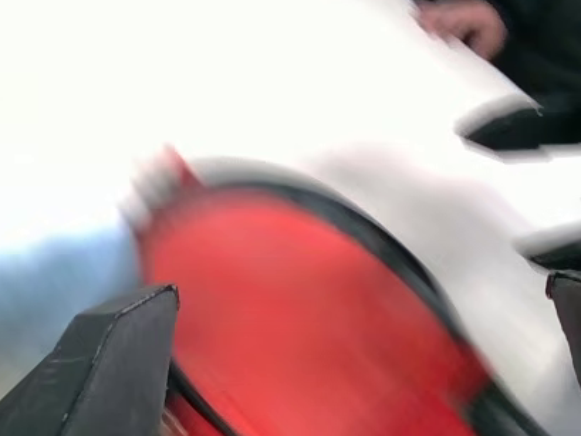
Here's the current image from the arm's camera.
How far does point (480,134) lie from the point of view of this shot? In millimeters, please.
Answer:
264 millimeters
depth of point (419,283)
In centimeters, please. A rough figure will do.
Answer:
31 centimeters
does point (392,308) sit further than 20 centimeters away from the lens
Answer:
yes
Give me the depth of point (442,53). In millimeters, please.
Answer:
664 millimeters
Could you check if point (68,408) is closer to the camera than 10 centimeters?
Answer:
yes
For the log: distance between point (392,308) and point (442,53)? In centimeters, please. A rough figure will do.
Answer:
47 centimeters
